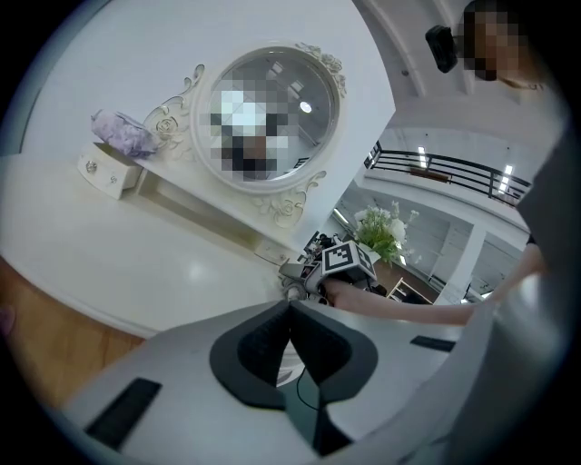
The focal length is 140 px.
real distance pixel x=410, y=197 to pixel x=295, y=244: 245.9 centimeters.
closest to lens, pixel x=295, y=244 or pixel x=233, y=231: Pixel x=233, y=231.
direct distance pixel x=349, y=142–pixel x=233, y=231: 64.2 centimeters.
camera range to pixel x=410, y=289: 394.8 centimeters.
estimated depth of pixel x=410, y=197: 186.0 centimeters.
distance from camera to pixel x=187, y=301: 15.8 centimeters.
depth to pixel x=349, y=142: 55.2 centimeters.
line length pixel x=187, y=301 to pixel x=179, y=156: 40.6 centimeters.
